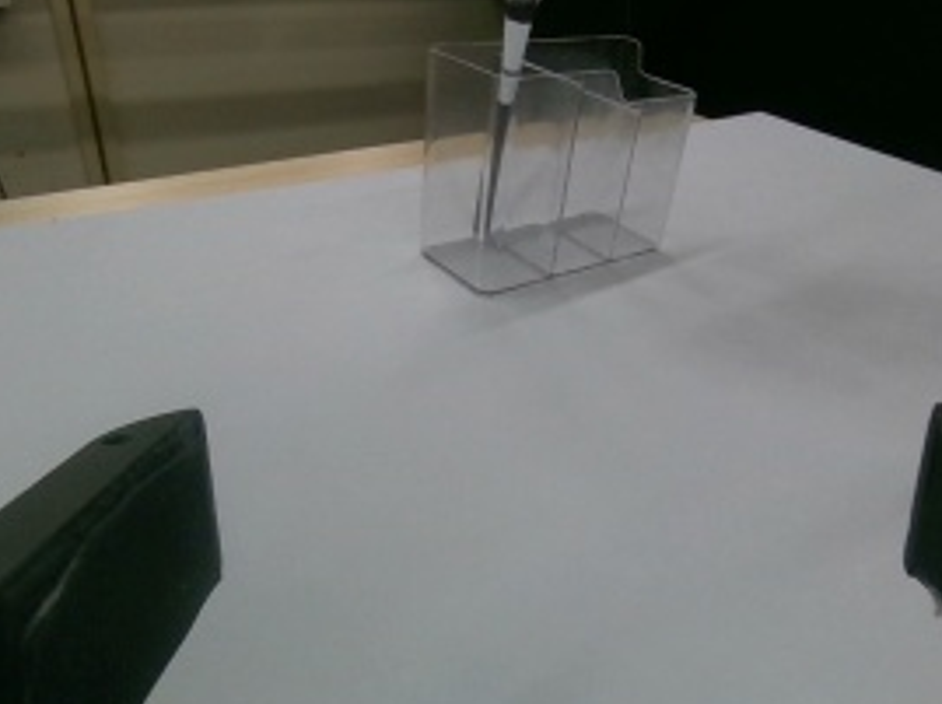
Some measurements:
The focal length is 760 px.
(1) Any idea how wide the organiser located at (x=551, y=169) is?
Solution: Looks like 13.0 centimetres.
